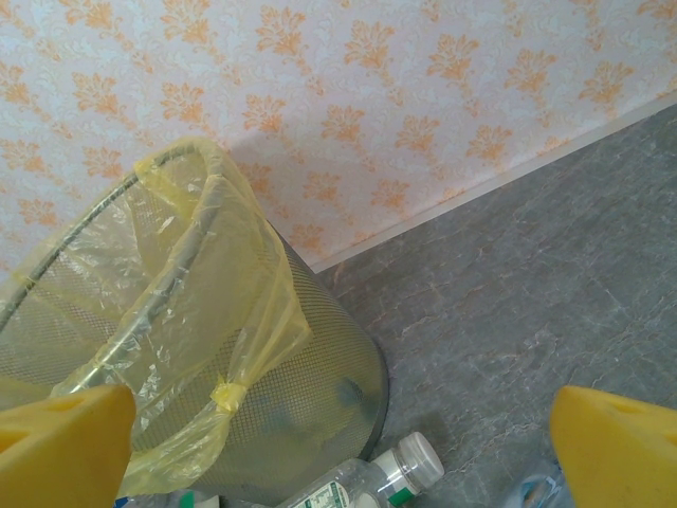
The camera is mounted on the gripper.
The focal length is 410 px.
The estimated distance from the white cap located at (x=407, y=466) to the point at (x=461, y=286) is 0.20 meters.
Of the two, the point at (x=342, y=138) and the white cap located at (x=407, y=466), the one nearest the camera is the white cap located at (x=407, y=466).
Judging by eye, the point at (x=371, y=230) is 0.62 meters from the camera.
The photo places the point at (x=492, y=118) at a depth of 0.51 meters.
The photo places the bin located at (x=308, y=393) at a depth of 0.32 meters.
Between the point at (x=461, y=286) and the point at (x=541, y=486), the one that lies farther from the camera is the point at (x=461, y=286).
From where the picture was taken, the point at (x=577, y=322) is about 0.37 meters away.
